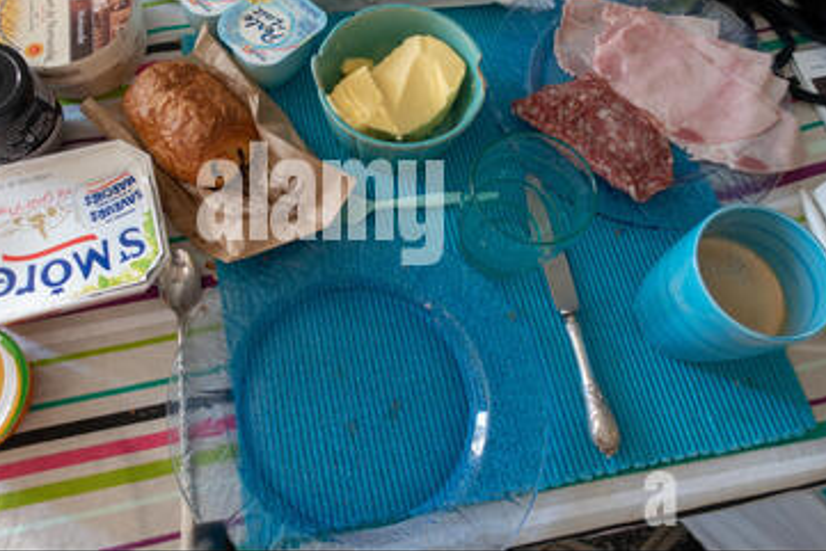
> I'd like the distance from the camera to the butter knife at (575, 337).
Maybe 48.6 cm.
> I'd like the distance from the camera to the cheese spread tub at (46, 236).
Maybe 47.1 cm.
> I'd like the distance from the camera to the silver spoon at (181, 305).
Maybe 49.2 cm.
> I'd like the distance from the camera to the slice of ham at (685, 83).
Maybe 54.1 cm.
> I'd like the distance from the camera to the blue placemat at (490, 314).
Maybe 49.5 cm.
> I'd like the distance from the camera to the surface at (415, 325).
Maybe 49.6 cm.
